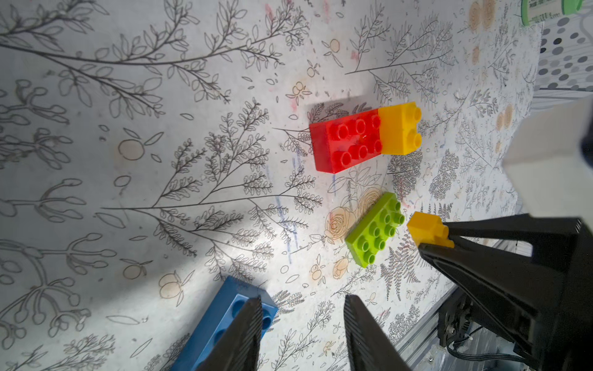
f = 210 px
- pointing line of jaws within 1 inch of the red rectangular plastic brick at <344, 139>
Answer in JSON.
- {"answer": false}
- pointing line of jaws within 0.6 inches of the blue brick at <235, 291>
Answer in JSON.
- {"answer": false}
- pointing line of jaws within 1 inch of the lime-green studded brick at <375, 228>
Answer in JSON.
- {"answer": false}
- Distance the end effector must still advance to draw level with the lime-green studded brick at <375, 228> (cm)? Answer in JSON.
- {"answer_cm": 8.1}
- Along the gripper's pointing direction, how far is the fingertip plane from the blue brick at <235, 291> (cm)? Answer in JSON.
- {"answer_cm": 1.6}
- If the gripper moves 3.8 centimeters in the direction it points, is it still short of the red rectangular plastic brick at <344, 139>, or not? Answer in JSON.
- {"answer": true}
